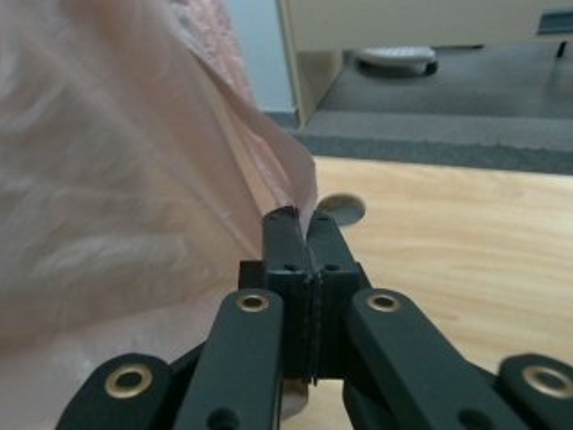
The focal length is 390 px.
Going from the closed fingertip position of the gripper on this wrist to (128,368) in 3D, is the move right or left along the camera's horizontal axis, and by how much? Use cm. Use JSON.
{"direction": "left", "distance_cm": 2.6}

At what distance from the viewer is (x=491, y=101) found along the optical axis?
1.579 meters

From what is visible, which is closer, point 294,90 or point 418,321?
point 418,321

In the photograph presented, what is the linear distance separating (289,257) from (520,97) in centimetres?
179.7

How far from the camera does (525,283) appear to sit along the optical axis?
11.84 inches

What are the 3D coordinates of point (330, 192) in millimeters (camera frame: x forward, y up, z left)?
(417, 24, -46)

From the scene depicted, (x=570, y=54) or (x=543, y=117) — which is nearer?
(x=543, y=117)

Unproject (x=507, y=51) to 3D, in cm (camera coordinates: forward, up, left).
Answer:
(186.2, 76.2, -102.3)

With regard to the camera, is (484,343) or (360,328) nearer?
(360,328)

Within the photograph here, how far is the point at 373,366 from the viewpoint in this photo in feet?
0.207

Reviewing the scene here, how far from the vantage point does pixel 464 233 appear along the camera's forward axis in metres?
0.345

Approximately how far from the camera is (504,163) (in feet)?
4.258

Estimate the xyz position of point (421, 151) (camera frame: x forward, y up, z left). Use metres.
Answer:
(1.420, 0.227, -0.480)

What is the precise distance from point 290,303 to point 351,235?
29.1 cm

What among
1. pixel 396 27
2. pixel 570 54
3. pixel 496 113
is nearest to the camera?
pixel 396 27

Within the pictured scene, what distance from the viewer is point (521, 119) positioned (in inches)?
57.45

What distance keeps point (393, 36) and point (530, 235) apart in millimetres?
1186

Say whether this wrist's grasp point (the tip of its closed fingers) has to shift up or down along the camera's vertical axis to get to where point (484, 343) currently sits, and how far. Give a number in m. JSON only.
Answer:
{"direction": "down", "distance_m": 0.081}

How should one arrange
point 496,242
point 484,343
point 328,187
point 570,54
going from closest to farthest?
point 484,343 → point 496,242 → point 328,187 → point 570,54

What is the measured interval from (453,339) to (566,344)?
6.8 cm

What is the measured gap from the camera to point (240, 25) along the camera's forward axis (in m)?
1.489

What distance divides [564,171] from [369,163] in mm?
1089

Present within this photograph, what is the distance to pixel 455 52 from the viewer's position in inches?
76.25

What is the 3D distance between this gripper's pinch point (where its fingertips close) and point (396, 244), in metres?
0.256

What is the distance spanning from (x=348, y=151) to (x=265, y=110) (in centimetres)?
45.7

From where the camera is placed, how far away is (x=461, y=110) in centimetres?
157.4

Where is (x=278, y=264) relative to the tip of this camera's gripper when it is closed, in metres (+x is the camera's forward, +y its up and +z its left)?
(-0.030, -0.004, 0.003)
